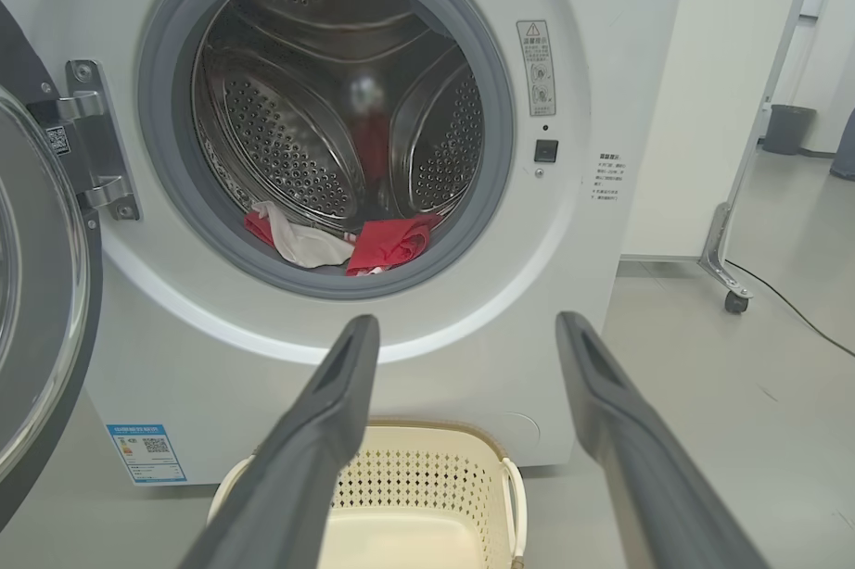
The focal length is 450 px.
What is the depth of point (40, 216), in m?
0.277
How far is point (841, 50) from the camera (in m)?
2.785
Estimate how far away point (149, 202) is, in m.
0.434
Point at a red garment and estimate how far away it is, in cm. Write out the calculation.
Position in the image: (390, 243)
Edge pixels: (388, 221), (398, 265)
Span in the image = √((398 - 388)² + (265 - 221)²) = 45 px
Physical span ≈ 5.4 cm
Depth = focal length · physical span / span in the image = 450 · 5.4 / 45 = 54.0 cm
